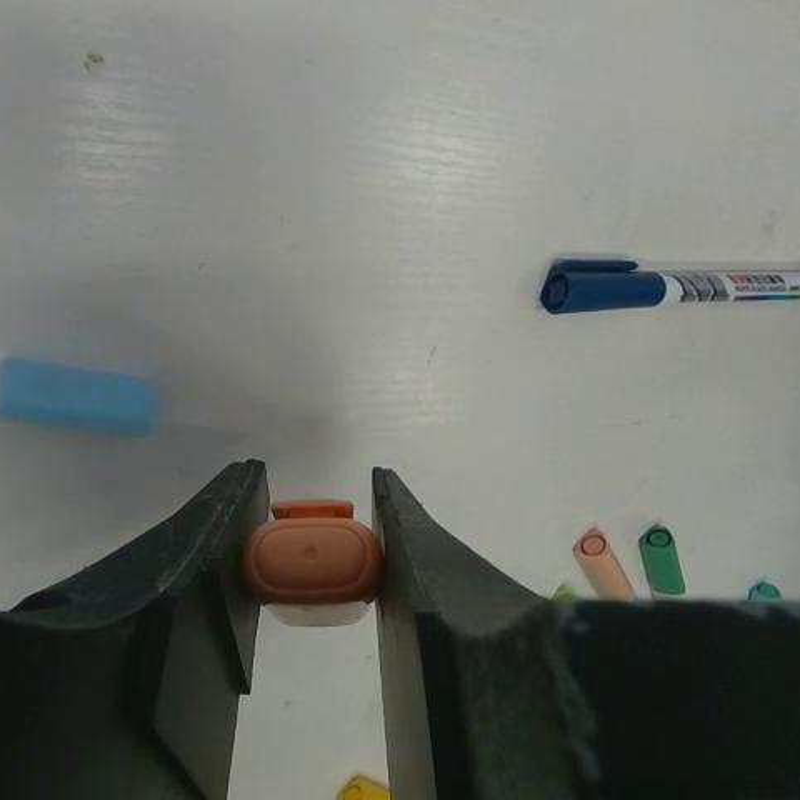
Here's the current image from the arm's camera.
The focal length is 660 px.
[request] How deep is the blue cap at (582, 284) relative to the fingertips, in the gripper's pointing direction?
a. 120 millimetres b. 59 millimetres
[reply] b. 59 millimetres
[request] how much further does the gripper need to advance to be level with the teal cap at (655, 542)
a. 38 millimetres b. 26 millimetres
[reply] a. 38 millimetres
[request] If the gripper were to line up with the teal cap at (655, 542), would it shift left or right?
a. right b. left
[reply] a. right
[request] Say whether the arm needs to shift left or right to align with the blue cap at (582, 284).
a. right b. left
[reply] a. right
